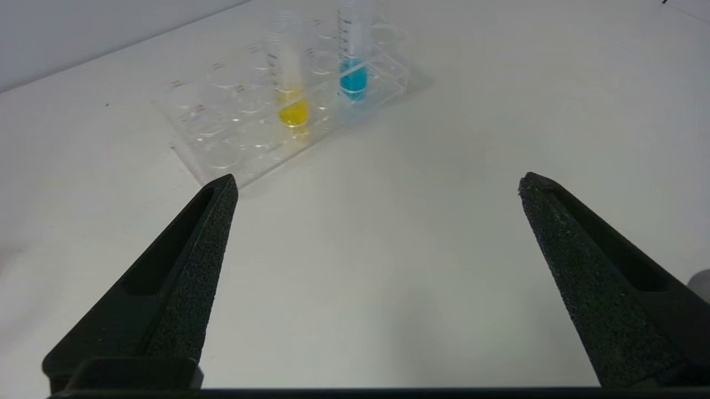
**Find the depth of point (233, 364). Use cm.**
25 cm, roughly.

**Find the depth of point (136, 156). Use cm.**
34 cm, roughly.

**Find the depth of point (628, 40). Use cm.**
51 cm, roughly.

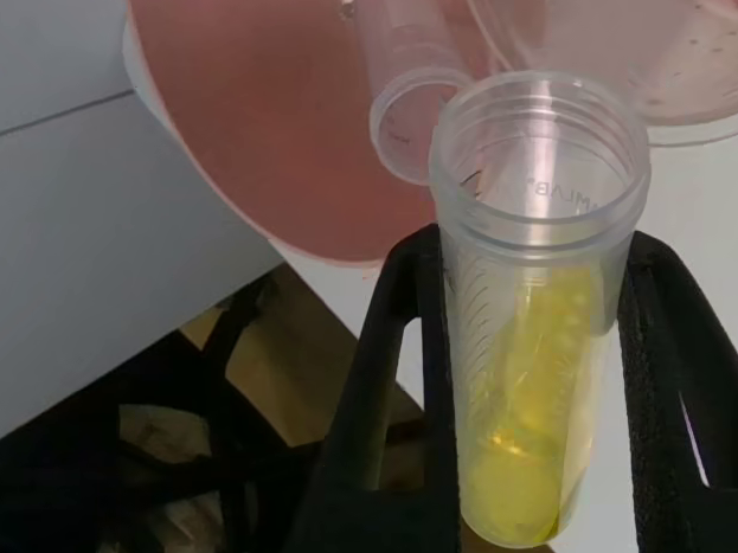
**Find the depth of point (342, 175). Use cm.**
30 cm, roughly.

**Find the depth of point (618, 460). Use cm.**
33 cm, roughly.

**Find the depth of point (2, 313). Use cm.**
52 cm, roughly.

